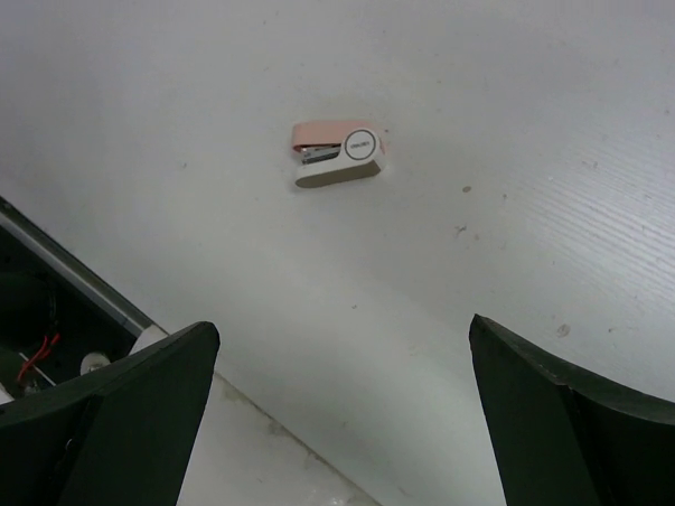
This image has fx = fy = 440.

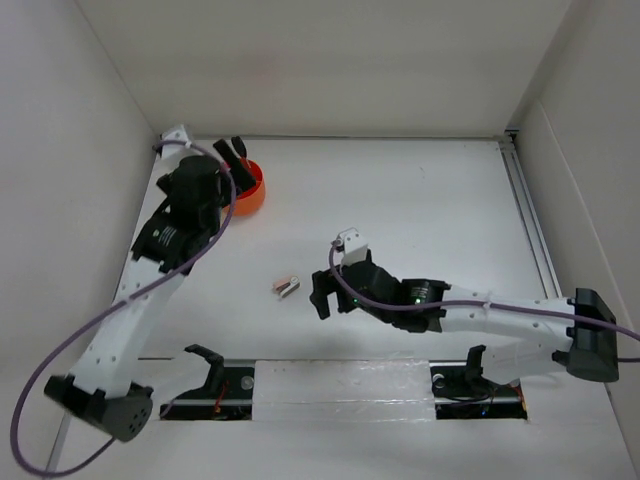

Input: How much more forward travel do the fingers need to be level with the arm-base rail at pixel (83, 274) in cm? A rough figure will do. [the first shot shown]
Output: The forward offset of the arm-base rail at pixel (83, 274) from the gripper's fingertips along the gripper's axis is 16 cm.
